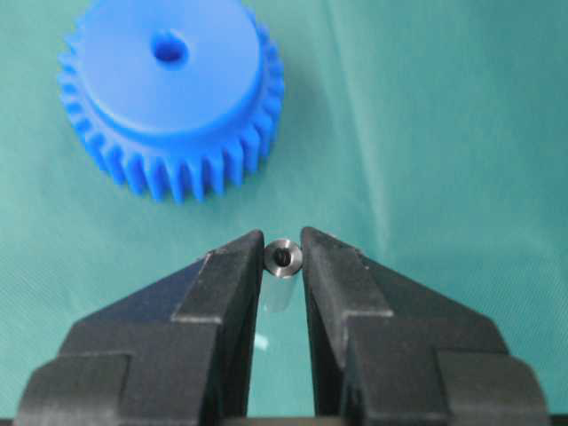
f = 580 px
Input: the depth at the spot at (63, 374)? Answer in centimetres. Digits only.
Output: 7.5
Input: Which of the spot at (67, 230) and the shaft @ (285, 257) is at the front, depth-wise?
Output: shaft @ (285, 257)
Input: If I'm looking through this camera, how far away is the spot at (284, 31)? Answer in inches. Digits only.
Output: 10.3
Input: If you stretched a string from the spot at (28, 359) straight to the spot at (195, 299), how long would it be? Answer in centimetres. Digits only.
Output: 13.0
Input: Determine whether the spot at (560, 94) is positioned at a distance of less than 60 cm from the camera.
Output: Yes.
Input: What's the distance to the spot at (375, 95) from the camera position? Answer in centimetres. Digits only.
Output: 25.4
